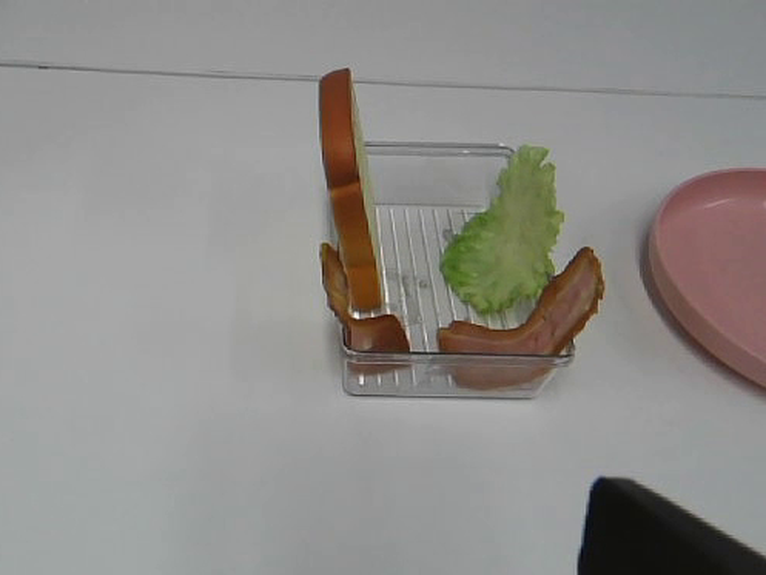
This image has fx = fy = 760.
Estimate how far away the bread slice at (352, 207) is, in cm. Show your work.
Physical size ≈ 14.3 cm
Edge pixels: (329, 73), (371, 310)
Apparent size = √((371 - 329)² + (310 - 73)²) = 241 px
Distance from the camera = focal length · physical size / apparent size = 760 · 14.3 / 241 = 45.1 cm
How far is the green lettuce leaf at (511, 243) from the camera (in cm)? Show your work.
Physical size ≈ 9.2 cm
Edge pixels: (469, 302), (554, 185)
Apparent size = √((554 - 469)² + (302 - 185)²) = 145 px
Distance from the camera = focal length · physical size / apparent size = 760 · 9.2 / 145 = 48.2 cm
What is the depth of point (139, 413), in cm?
45.2
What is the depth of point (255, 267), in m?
0.531
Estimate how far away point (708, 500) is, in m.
0.433
